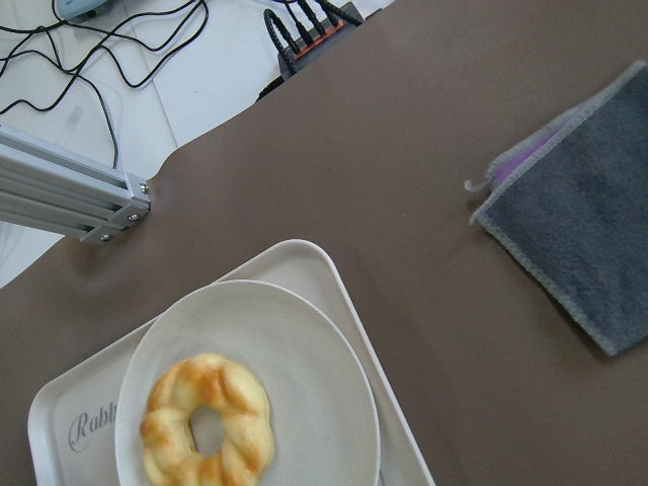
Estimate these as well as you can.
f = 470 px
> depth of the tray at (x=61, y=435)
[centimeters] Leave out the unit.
39.8
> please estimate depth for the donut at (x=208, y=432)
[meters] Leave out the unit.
0.326
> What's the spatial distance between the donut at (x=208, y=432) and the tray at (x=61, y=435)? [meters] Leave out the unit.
0.165
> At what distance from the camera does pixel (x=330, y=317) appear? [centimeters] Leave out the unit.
31.5
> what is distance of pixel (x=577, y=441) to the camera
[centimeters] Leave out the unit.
24.3
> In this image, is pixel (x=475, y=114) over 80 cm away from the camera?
No
